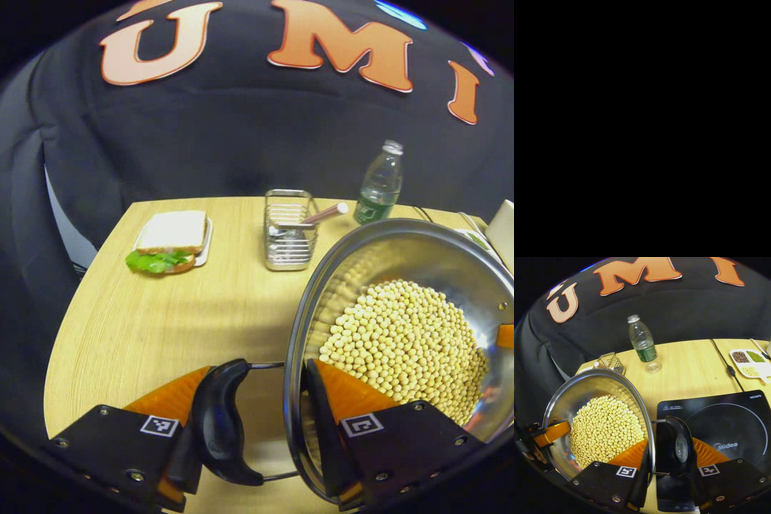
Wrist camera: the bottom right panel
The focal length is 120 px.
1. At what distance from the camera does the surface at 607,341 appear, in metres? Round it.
0.67
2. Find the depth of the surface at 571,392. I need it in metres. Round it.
0.22
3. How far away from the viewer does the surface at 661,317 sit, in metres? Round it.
0.51
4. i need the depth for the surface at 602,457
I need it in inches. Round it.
6
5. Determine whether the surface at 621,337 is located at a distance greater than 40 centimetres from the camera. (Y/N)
Y
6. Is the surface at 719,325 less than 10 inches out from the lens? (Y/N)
N
